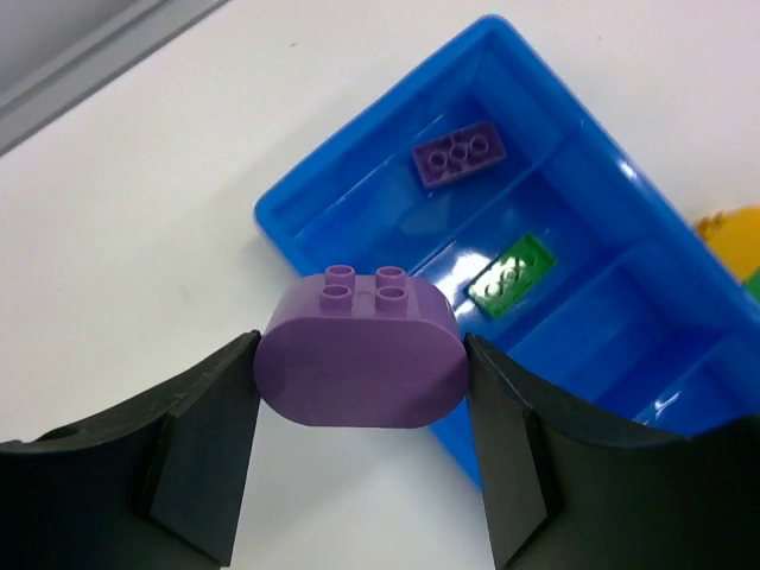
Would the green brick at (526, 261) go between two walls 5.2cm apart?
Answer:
yes
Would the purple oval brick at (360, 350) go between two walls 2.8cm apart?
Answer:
no
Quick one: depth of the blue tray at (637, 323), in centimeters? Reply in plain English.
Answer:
Measured from the camera, the blue tray at (637, 323) is 35.2cm away.
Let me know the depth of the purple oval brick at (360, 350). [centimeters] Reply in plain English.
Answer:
The distance from the camera to the purple oval brick at (360, 350) is 13.1cm.
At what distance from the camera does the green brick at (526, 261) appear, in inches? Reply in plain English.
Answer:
Looking through the camera, the green brick at (526, 261) is about 13.7in away.
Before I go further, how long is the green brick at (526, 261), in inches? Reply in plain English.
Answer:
The length of the green brick at (526, 261) is about 2.6in.
